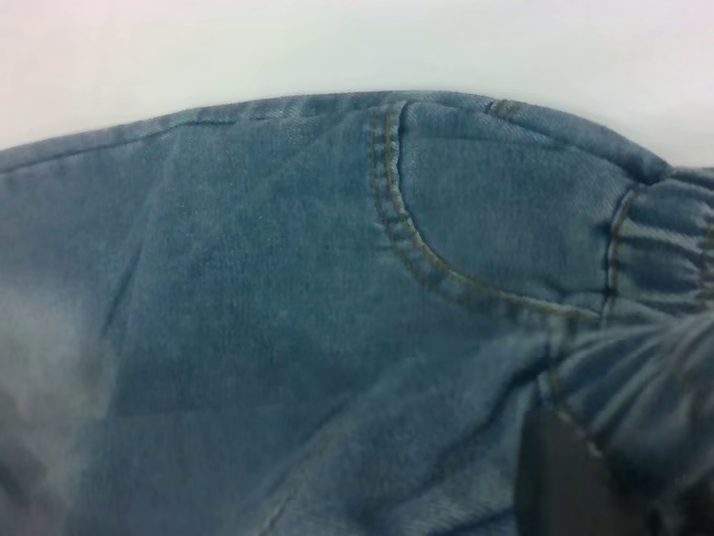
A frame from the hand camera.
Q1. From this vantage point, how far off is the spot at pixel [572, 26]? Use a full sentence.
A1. From where the picture was taken, the spot at pixel [572, 26] is about 0.247 m away.

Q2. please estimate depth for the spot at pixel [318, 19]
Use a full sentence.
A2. The camera depth at the spot at pixel [318, 19] is 0.301 m.

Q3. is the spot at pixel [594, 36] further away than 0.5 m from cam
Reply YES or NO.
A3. NO

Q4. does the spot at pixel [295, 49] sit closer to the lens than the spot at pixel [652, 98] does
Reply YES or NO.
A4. NO

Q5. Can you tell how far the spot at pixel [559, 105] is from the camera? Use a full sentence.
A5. The distance from the camera to the spot at pixel [559, 105] is 0.245 m.

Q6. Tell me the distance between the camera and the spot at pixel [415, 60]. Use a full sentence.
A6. The camera depth at the spot at pixel [415, 60] is 0.275 m.

